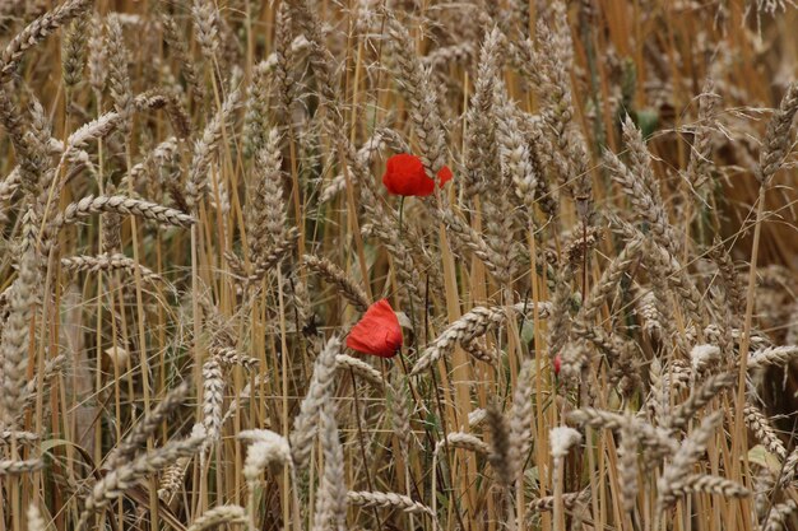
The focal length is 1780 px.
Q: What would you say the width of the red poppy petal seen at x=376, y=331 is? (Unit: centimeters)
A: 4 cm.
Q: I'm curious how long the red poppy flower seen at x=411, y=176 is. (Unit: centimeters)
A: 5 cm.
